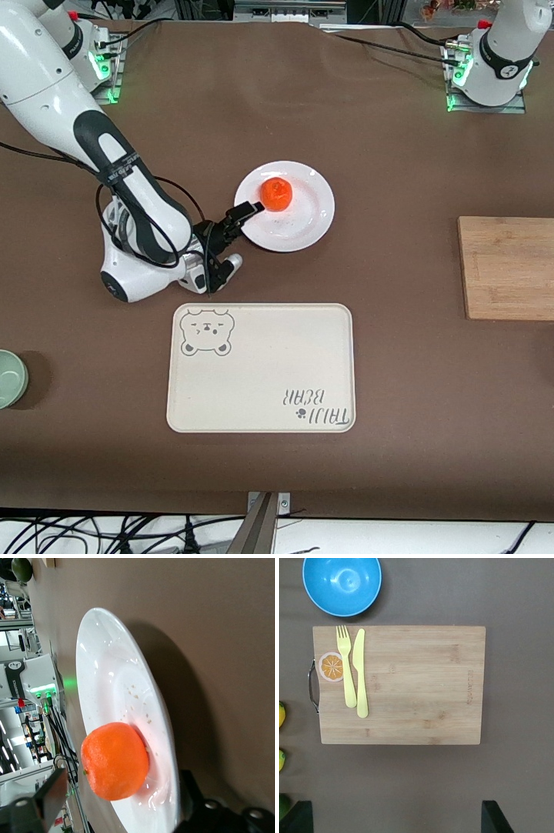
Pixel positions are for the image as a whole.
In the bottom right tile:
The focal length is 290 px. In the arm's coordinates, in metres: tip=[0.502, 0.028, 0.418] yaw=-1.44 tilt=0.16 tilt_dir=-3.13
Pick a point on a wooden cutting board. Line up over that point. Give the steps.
Wooden cutting board: at (414, 688)
Spot straight below the gripper: (414, 678)
Error right in the picture ≈ -0.002 m
Error up in the picture ≈ -0.020 m
Picture right, in the arm's axes = (cos(yaw), sin(yaw)) = (cos(-1.44), sin(-1.44)) = (0.130, -0.991)
Picture up, in the arm's axes = (-sin(yaw), cos(yaw)) = (0.991, 0.130)
Move = error right * picture right + error up * picture up = -0.002 * (0.130, -0.991) + (-0.020) * (0.991, 0.130) = (-0.020, -0.001) m
Target = tip + move = (0.502, 0.028) + (-0.020, -0.001) = (0.482, 0.027) m
Distance to move = sqrt((-0.020)^2 + (-0.001)^2) = 0.02002 m
Lined up to begin with (within 0.02 m)? 0.02002 >= 0.02, so no
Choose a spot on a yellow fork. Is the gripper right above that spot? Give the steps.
Yellow fork: at (345, 669)
Spot straight below the gripper: (414, 678)
Error right in the picture ≈ -0.130 m
Error up in the picture ≈ 0.020 m
Picture right, in the arm's axes = (cos(yaw), sin(yaw)) = (cos(-1.44), sin(-1.44)) = (0.130, -0.991)
Picture up, in the arm's axes = (-sin(yaw), cos(yaw)) = (0.991, 0.130)
Move = error right * picture right + error up * picture up = -0.130 * (0.130, -0.991) + 0.020 * (0.991, 0.130) = (0.003, 0.131) m
Target = tip + move = (0.502, 0.028) + (0.003, 0.131) = (0.505, 0.159) m
Distance to move = sqrt(0.003^2 + 0.131^2) = 0.131 m
Lined up (within 0.02 m)? 0.131 >= 0.02, so no
